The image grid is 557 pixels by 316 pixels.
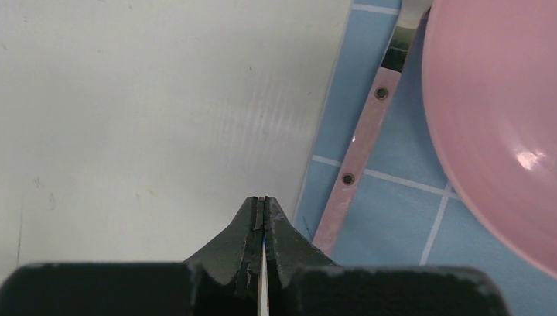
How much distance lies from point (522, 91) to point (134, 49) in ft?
0.711

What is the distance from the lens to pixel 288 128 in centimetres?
19.2

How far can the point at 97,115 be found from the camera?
227 millimetres

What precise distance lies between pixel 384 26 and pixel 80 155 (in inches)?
8.43

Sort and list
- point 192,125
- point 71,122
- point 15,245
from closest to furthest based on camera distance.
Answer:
point 192,125 → point 71,122 → point 15,245

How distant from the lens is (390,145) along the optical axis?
0.579ft

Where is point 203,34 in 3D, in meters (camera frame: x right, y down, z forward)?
(-0.045, -0.074, 0.202)

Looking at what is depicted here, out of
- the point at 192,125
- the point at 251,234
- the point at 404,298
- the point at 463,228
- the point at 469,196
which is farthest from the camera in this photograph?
the point at 192,125

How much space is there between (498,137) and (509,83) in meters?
0.025

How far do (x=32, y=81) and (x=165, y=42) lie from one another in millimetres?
115

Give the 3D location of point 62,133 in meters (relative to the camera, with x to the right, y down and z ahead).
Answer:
(-0.157, -0.018, 0.236)

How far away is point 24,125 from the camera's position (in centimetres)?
24.5

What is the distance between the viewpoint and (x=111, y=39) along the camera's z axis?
0.719 ft

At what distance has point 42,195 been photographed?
0.808ft

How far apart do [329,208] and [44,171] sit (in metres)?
0.213

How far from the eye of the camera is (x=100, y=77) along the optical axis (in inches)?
8.81

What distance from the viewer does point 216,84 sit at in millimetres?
202

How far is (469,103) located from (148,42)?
7.29 inches

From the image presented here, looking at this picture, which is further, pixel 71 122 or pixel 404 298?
pixel 71 122

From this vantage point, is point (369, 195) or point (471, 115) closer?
point (471, 115)

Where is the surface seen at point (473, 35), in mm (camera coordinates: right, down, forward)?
(86, -54, 151)

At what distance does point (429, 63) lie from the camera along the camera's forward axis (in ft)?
0.475

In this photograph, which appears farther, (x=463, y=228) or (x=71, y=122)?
(x=71, y=122)
